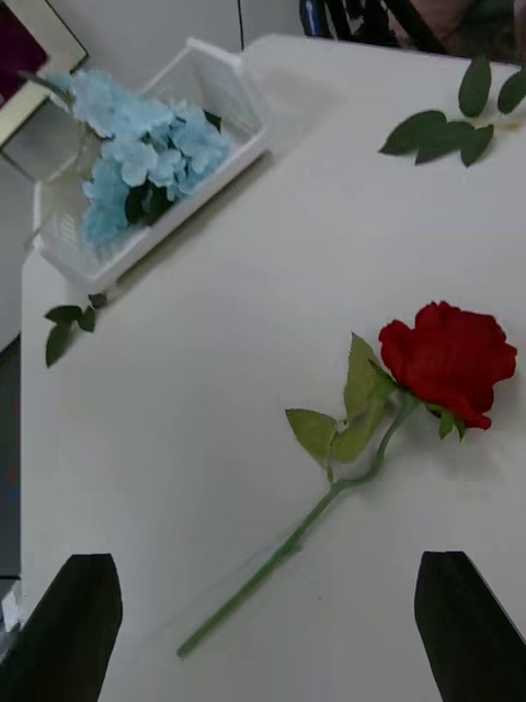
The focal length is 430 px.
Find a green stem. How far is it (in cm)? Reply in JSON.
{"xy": [293, 544], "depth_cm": 30.5}
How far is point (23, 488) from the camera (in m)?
0.522
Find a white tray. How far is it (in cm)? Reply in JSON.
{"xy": [232, 103], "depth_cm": 65.2}
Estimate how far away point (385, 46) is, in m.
0.843
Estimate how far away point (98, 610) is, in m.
0.094
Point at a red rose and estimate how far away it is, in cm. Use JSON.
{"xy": [457, 362], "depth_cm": 25.2}
